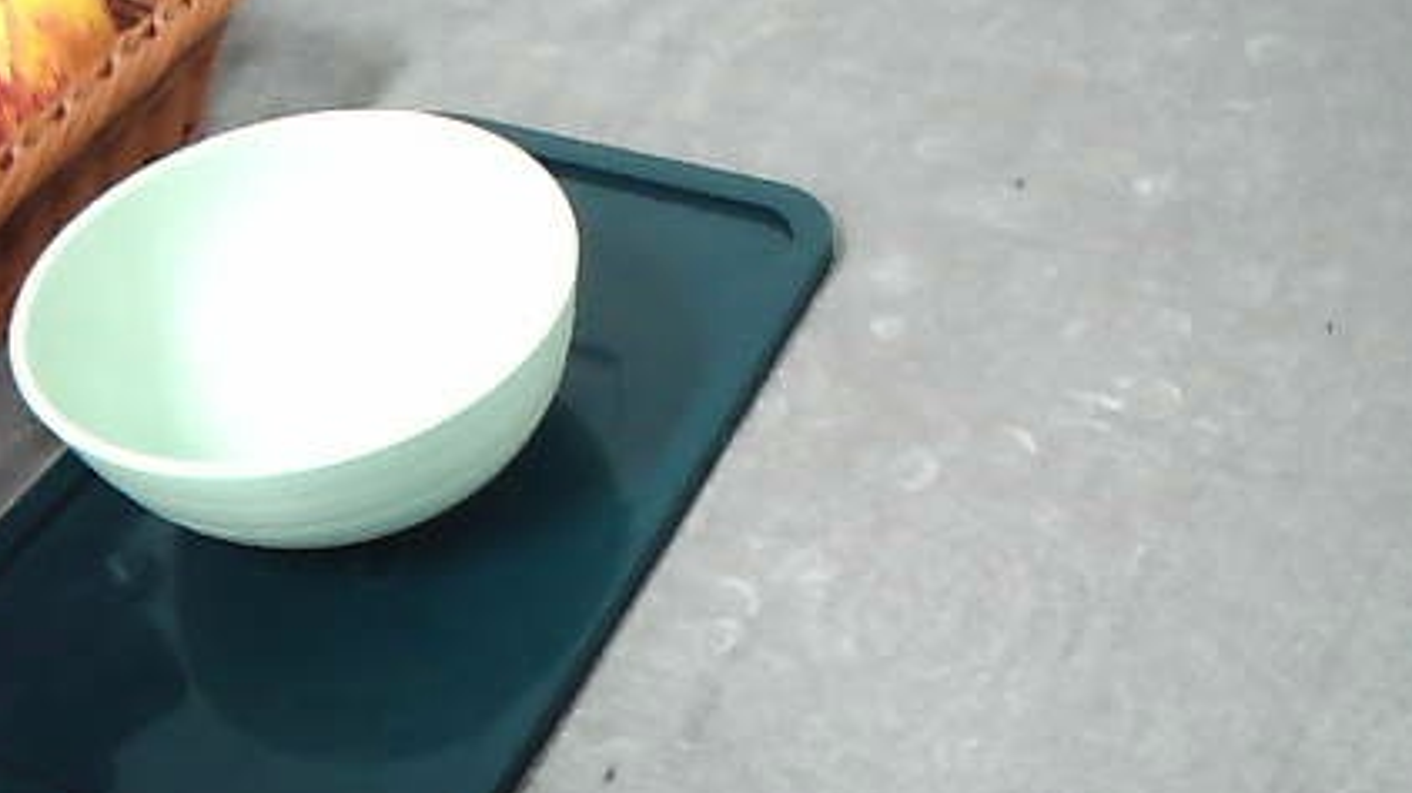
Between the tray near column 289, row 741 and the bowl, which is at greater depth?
bowl
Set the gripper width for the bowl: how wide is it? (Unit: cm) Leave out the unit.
13.3
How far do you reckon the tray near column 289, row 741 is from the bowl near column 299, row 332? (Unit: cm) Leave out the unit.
12.4
